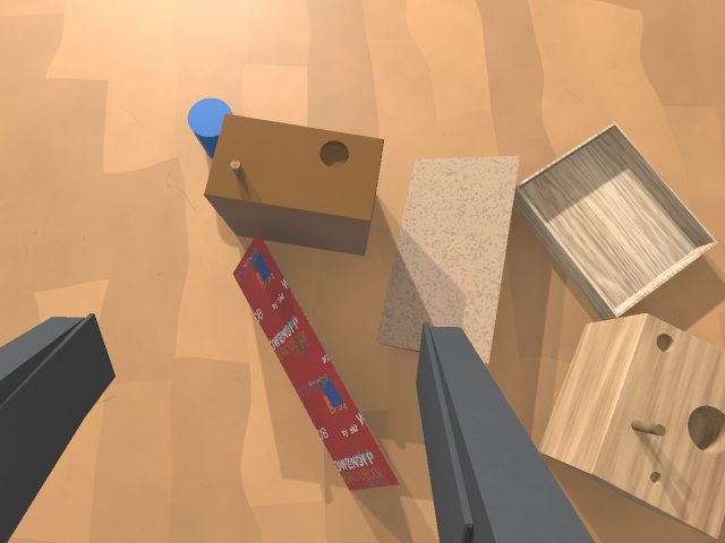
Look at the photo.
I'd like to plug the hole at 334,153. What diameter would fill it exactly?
~0.6 inches
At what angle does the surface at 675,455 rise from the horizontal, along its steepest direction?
~0°
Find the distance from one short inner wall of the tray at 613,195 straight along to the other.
~3.8 inches
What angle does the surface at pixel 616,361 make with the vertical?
~0°
